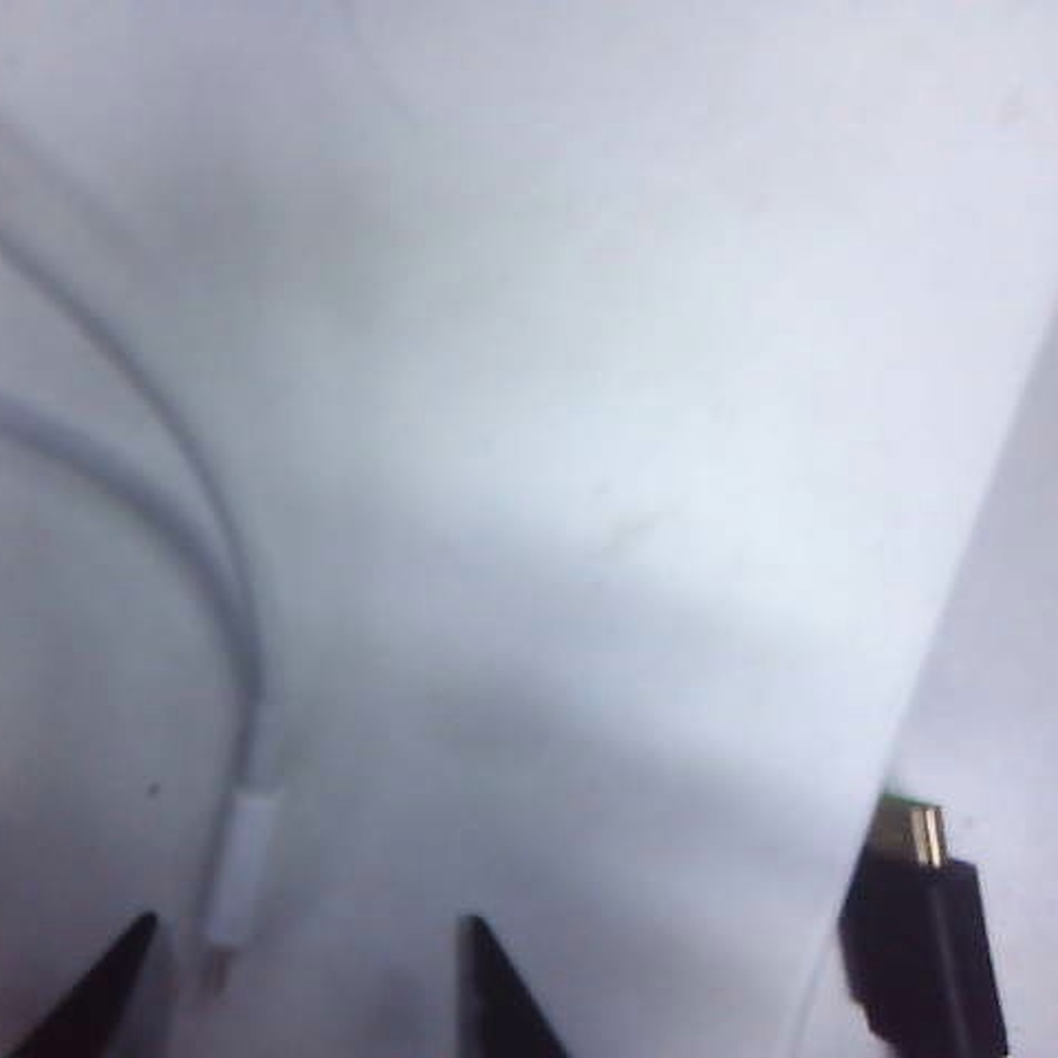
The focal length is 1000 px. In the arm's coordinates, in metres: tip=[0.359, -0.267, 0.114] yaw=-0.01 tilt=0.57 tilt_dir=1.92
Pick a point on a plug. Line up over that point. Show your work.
Plug: pixel (241, 856)
Going straight down, the gripper lands at: (383, 846)
Error right in the picture ≈ -0.018 m
Error up in the picture ≈ -0.003 m
Picture right, in the arm's axes = (cos(yaw), sin(yaw)) = (cos(-0.01), sin(-0.01)) = (1.000, -0.010)
Picture up, in the arm's axes = (-sin(yaw), cos(yaw)) = (0.010, 1.000)
Move = error right × picture right + error up × picture up = -0.018 × (1.000, -0.010) + (-0.003) × (0.010, 1.000) = (-0.018, -0.003) m
Goal = tip + move = (0.359, -0.267) + (-0.018, -0.003) = (0.341, -0.270) m
Length of the move = √((-0.018)² + (-0.003)²) = 0.018 m
Lined up before the move (within 0.02 m)? 0.018 < 0.02, so yes
